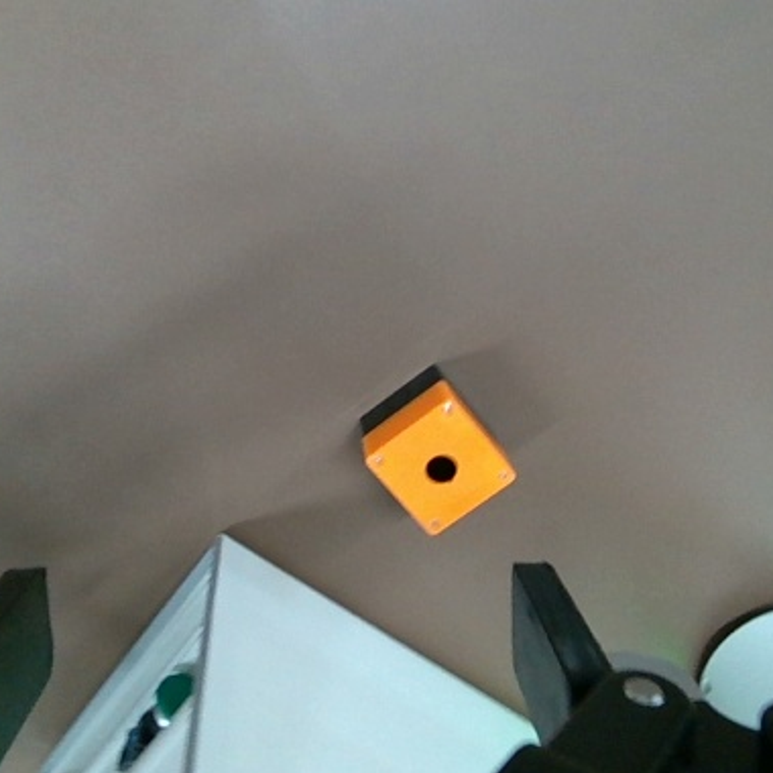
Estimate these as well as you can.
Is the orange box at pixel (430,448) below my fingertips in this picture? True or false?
False.
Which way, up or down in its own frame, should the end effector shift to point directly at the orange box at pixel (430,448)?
Down.
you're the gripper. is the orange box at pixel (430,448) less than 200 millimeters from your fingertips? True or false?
False.
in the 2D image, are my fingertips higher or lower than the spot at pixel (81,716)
Higher.
